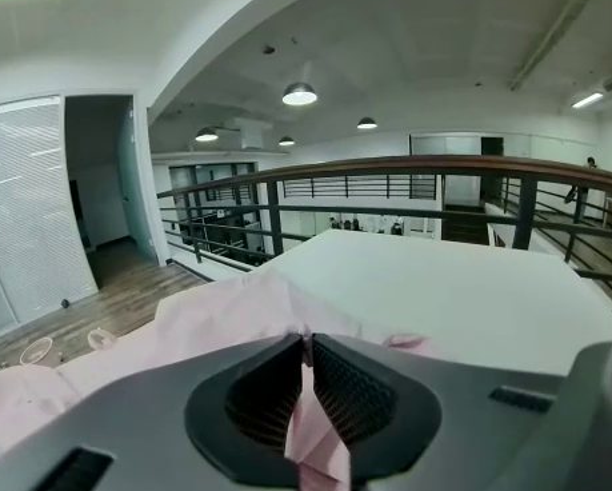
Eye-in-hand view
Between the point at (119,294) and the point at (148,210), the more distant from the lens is the point at (148,210).
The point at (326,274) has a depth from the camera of 345 mm.
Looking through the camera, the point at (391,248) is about 431 mm away.
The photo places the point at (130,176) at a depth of 2173 mm.
